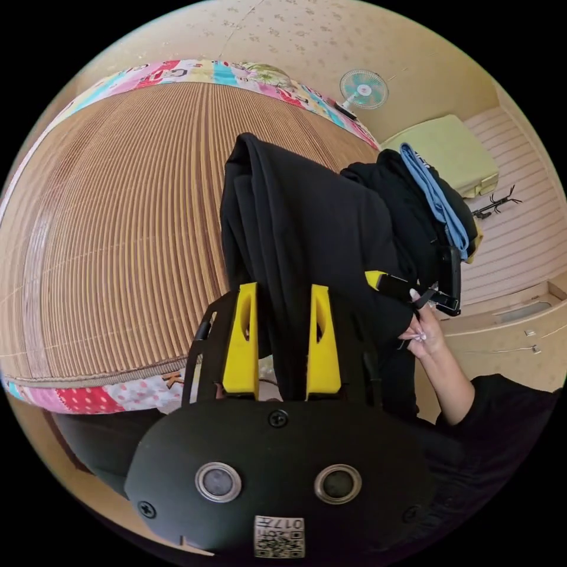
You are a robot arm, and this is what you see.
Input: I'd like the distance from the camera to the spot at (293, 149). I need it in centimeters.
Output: 29.0 cm
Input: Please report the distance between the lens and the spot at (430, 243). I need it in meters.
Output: 0.280 m
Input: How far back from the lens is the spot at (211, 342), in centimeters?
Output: 7.6 cm
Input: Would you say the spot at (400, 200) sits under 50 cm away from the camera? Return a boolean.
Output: true
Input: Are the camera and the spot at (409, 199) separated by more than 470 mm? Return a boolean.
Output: false
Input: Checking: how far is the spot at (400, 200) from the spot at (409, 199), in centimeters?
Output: 2.5 cm
